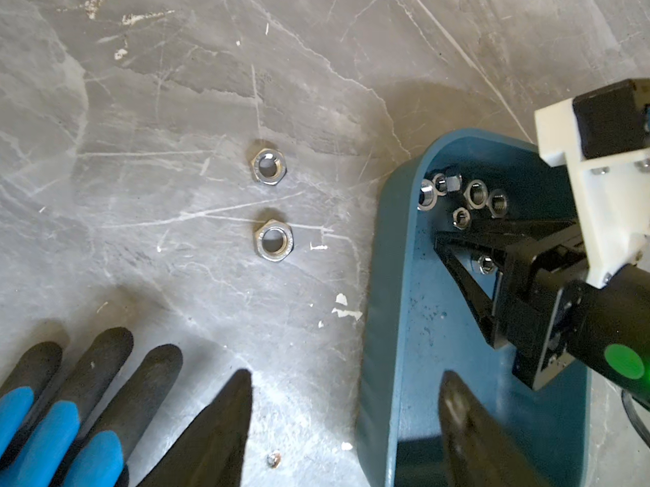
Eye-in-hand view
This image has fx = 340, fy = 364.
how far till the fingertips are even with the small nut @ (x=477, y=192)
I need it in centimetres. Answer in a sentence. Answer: Ignoring sideways offset, the small nut @ (x=477, y=192) is ahead of the fingertips along the approach axis by 19.1cm.
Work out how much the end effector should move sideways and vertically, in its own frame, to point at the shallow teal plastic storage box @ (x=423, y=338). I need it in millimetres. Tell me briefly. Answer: Move the gripper 66mm to the right and 123mm down.
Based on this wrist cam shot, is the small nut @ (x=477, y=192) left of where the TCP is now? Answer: no
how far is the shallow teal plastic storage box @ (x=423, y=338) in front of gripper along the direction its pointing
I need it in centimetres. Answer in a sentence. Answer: Moving straight along its axis, the tool tip reaches the level of the shallow teal plastic storage box @ (x=423, y=338) after 12.7cm.
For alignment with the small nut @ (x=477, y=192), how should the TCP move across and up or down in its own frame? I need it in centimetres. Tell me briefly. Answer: Shift 11.5cm to the right and 3.6cm down.
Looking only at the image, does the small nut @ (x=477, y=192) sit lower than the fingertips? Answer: No.
